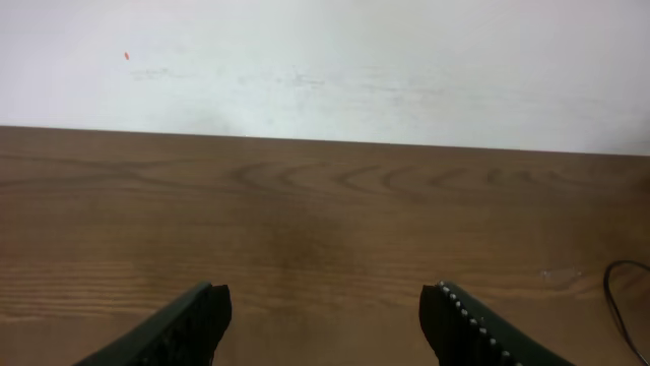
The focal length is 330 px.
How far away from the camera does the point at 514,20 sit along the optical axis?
0.532 m

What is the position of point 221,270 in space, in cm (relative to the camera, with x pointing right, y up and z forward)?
(-16.3, -13.5, 50.6)

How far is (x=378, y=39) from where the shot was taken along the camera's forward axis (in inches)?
21.23

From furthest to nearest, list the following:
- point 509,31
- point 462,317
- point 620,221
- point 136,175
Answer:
point 620,221 > point 136,175 > point 509,31 > point 462,317

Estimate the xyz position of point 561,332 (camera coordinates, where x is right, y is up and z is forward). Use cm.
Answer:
(37.4, -24.0, 52.4)

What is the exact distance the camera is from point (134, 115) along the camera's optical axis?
0.619 metres

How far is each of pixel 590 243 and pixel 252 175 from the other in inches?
26.58

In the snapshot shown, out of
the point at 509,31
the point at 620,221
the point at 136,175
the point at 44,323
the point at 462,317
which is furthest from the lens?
the point at 620,221

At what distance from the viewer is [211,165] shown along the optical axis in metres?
0.627

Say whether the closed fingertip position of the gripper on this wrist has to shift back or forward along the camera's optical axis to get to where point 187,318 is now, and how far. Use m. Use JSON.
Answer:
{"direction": "back", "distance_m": 0.019}

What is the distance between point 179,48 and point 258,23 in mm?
136

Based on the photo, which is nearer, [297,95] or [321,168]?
[297,95]

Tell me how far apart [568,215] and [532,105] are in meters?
0.241

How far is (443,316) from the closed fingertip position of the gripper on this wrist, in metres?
0.033

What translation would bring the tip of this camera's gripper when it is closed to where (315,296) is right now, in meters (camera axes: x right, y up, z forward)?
(-0.018, -0.139, 0.407)

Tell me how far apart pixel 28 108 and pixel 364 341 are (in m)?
0.702

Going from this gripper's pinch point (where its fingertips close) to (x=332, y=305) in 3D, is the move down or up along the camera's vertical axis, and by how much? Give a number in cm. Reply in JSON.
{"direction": "down", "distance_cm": 15.1}

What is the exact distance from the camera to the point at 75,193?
55.0cm

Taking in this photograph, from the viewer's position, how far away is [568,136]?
767 millimetres

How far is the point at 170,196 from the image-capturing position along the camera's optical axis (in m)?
0.572

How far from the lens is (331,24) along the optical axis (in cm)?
51.5

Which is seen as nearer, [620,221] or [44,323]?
[44,323]

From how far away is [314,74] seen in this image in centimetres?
58.1

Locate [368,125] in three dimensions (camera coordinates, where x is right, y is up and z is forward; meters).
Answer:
(0.084, 0.120, 0.687)

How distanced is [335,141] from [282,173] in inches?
5.67

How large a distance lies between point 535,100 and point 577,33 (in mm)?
140

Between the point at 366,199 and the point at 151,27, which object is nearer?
the point at 151,27
